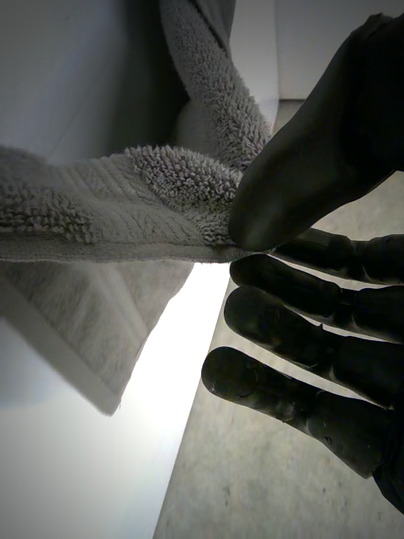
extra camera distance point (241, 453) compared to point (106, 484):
20.8 cm
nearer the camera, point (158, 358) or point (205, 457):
Point (158, 358)
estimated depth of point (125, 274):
34.3 cm
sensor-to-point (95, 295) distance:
31.0 cm
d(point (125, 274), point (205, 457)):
44.7 cm
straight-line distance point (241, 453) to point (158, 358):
27.4 cm
